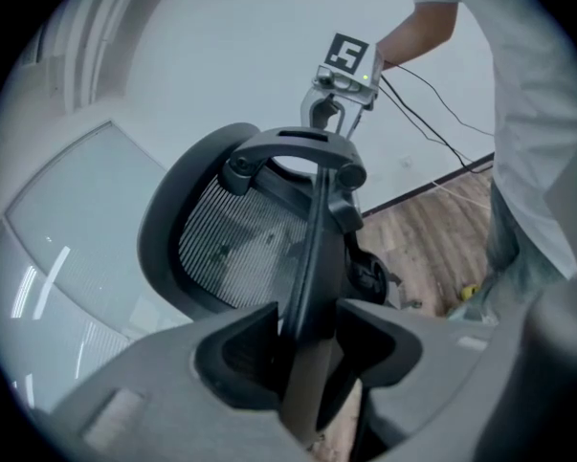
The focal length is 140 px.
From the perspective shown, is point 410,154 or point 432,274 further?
point 410,154

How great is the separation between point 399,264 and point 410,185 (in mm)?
660

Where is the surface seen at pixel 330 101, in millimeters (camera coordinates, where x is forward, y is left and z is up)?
(204, -72, 236)

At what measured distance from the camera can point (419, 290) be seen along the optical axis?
25.57 inches

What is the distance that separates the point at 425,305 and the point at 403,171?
0.949m

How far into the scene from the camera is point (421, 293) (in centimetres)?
63.3

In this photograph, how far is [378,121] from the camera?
676 millimetres

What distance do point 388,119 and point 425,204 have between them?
72.9cm

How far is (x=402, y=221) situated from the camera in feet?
3.180

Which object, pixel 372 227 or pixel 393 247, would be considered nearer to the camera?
pixel 393 247

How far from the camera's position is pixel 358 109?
0.176 metres

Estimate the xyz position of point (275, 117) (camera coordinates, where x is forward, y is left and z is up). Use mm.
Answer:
(801, 99, 739)

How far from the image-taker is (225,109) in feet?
2.580

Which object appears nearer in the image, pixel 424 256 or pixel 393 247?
pixel 424 256

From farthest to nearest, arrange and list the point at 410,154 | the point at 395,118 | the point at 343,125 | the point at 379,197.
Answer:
the point at 379,197
the point at 410,154
the point at 395,118
the point at 343,125

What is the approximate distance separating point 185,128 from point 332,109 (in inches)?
50.34

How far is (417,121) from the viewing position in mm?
582

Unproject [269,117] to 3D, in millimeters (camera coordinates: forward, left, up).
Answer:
(806, 137, 744)

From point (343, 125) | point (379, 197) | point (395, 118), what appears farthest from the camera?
point (379, 197)

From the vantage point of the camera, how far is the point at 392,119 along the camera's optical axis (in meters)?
0.636

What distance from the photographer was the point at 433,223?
0.763 meters

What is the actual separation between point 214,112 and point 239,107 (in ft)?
0.653

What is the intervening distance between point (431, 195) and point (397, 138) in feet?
1.892
